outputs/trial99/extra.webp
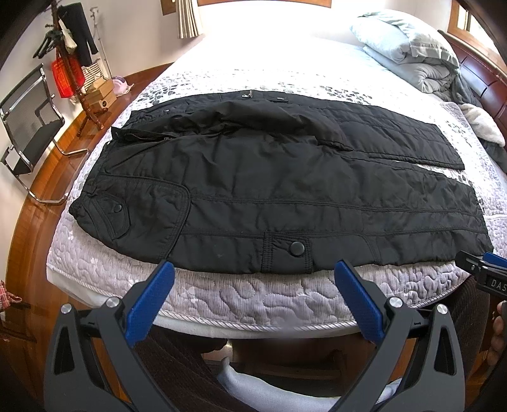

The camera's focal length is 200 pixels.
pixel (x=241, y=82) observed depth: 51.4 cm
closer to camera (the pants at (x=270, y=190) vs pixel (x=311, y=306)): pixel (x=311, y=306)
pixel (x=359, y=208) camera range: 25.7 cm
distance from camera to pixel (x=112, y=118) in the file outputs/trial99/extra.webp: 141.6 cm
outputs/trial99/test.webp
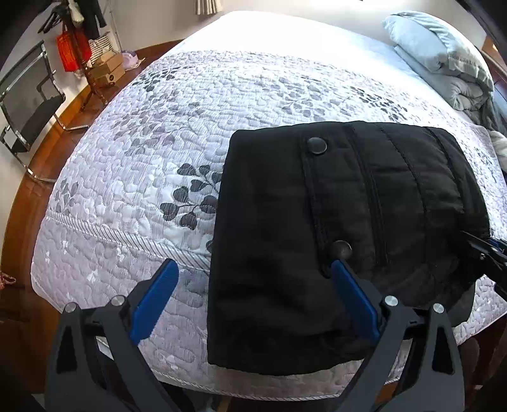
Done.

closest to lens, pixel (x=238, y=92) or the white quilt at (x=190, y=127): the white quilt at (x=190, y=127)
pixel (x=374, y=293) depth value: 7.2 cm
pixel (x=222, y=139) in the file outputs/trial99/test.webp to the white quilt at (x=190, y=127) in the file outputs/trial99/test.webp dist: 6.2 cm
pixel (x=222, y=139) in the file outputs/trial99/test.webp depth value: 26.9 cm
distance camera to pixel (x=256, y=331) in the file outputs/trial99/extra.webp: 20.2 cm
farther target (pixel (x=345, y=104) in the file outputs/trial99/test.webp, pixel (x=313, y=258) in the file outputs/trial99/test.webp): pixel (x=345, y=104) in the file outputs/trial99/test.webp
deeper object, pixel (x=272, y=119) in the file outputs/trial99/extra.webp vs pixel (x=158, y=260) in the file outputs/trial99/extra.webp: pixel (x=272, y=119) in the file outputs/trial99/extra.webp
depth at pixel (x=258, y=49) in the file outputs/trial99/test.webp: 49.3 cm
